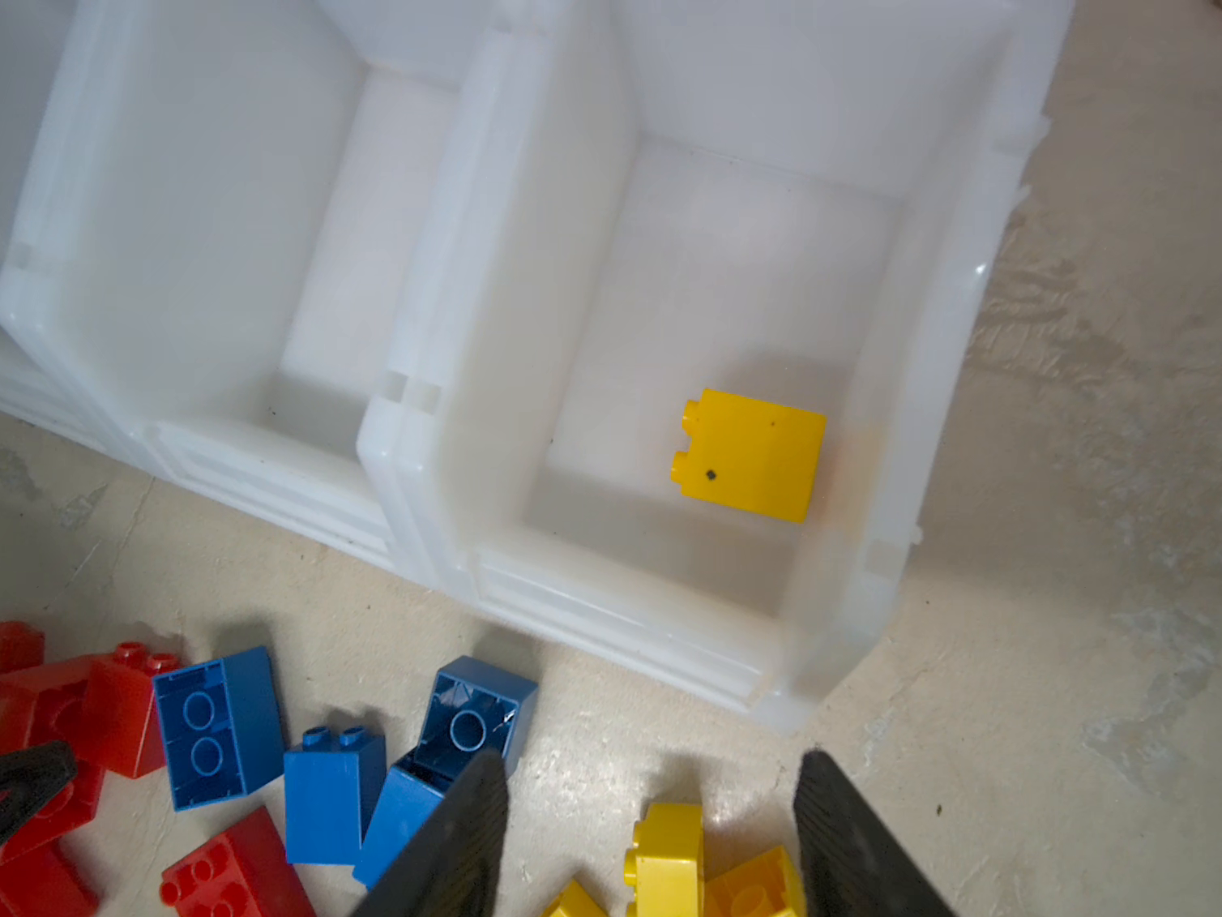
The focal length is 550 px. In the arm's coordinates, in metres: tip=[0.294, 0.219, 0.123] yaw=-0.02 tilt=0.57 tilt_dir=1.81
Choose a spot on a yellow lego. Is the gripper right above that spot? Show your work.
Yellow lego: pixel (750, 460)
Where the gripper would land: (685, 679)
Error right in the image ≈ 0.021 m
Error up in the image ≈ 0.061 m
Image right, in the arm's axes = (cos(yaw), sin(yaw)) = (cos(-0.02), sin(-0.02)) = (1.000, -0.020)
Image up, in the arm's axes = (-sin(yaw), cos(yaw)) = (0.020, 1.000)
Move = error right * image right + error up * image up = 0.021 * (1.000, -0.020) + 0.061 * (0.020, 1.000) = (0.022, 0.061) m
Goal = tip + move = (0.294, 0.219) + (0.022, 0.061) = (0.316, 0.280) m
Distance to move = sqrt(0.022^2 + 0.061^2) = 0.065 m
Lined up (within 0.02 m)? 0.065 >= 0.02, so no
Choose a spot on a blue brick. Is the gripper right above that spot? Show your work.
Blue brick: pixel (334, 772)
Where the gripper would land: (685, 679)
Error right in the image ≈ -0.133 m
Error up in the image ≈ -0.043 m
Image right, in the arm's axes = (cos(yaw), sin(yaw)) = (cos(-0.02), sin(-0.02)) = (1.000, -0.020)
Image up, in the arm's axes = (-sin(yaw), cos(yaw)) = (0.020, 1.000)
Move = error right * image right + error up * image up = -0.133 * (1.000, -0.020) + (-0.043) * (0.020, 1.000) = (-0.134, -0.040) m
Goal = tip + move = (0.294, 0.219) + (-0.134, -0.040) = (0.160, 0.179) m
Distance to move = sqrt((-0.134)^2 + (-0.040)^2) = 0.140 m
Lined up (within 0.02 m)? 0.140 >= 0.02, so no
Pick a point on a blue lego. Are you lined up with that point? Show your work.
Blue lego: pixel (220, 724)
Where the gripper would land: (685, 679)
Error right in the image ≈ -0.183 m
Error up in the image ≈ -0.029 m
Image right, in the arm's axes = (cos(yaw), sin(yaw)) = (cos(-0.02), sin(-0.02)) = (1.000, -0.020)
Image up, in the arm's axes = (-sin(yaw), cos(yaw)) = (0.020, 1.000)
Move = error right * image right + error up * image up = -0.183 * (1.000, -0.020) + (-0.029) * (0.020, 1.000) = (-0.184, -0.025) m
Goal = tip + move = (0.294, 0.219) + (-0.184, -0.025) = (0.110, 0.194) m
Distance to move = sqrt((-0.184)^2 + (-0.025)^2) = 0.186 m
Lined up (within 0.02 m)? 0.186 >= 0.02, so no
